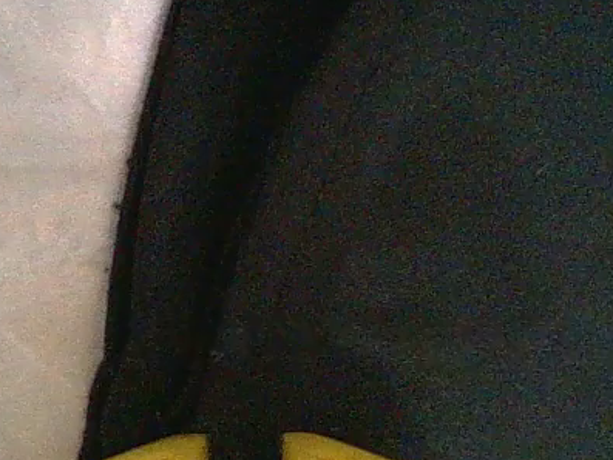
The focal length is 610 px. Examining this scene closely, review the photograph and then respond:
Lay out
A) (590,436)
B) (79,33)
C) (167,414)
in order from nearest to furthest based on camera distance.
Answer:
(79,33) → (167,414) → (590,436)

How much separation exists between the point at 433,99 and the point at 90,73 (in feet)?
0.145

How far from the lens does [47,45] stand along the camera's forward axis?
0.198 feet

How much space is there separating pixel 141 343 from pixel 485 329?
5.4cm

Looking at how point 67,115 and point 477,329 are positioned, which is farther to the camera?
point 477,329

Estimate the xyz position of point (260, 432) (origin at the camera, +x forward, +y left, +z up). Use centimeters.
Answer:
(9.0, 0.7, -3.0)

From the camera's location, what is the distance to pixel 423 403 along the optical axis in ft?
0.324

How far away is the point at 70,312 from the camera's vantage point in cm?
7.4

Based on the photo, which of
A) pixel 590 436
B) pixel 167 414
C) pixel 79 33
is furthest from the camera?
pixel 590 436

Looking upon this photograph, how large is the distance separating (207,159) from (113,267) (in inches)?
0.72

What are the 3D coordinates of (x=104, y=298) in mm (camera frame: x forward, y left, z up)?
(75, 26, -9)

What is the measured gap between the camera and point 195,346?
0.081 m

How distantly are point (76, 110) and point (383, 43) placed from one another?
38mm

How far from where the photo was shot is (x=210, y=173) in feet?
0.237

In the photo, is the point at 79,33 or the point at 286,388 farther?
the point at 286,388

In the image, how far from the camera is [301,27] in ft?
0.231

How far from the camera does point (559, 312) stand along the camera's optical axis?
103 mm

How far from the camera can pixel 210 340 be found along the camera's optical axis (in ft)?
0.267

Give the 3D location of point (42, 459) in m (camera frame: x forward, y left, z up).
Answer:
(0.082, 0.037, -0.033)

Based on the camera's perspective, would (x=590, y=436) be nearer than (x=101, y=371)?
No

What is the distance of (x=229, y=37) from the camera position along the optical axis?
0.067 m

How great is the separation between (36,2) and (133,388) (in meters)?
0.049
